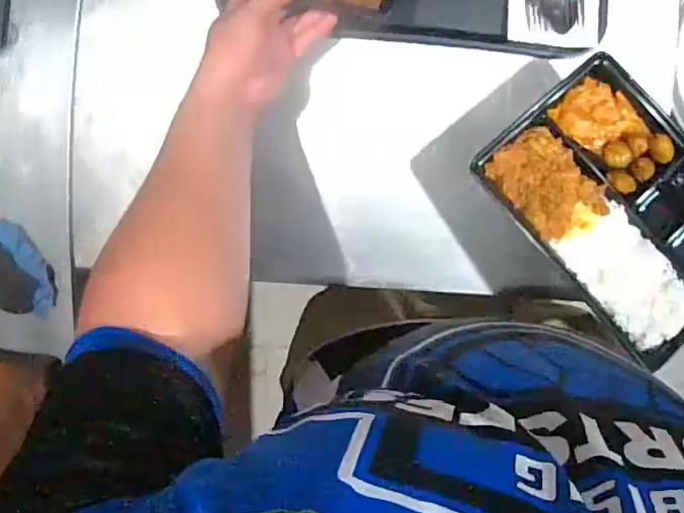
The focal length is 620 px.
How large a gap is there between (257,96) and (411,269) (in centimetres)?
29.2

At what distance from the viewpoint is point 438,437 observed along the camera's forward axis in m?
0.272

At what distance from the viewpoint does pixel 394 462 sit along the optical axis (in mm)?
248

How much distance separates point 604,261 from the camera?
21.18 inches

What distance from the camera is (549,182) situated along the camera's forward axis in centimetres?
55.5

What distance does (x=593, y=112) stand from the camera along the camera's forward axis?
1.832ft

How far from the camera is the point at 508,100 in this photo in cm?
64.3

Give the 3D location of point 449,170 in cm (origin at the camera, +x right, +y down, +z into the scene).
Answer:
(11.6, -9.5, 66.4)

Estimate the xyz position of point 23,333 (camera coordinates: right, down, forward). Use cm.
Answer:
(-41.1, 9.3, 71.4)

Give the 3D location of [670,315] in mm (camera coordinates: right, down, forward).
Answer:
(307, 54, 522)

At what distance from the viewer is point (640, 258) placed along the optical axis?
1.742 feet

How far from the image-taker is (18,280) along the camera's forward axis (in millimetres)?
702

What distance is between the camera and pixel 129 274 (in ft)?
1.342
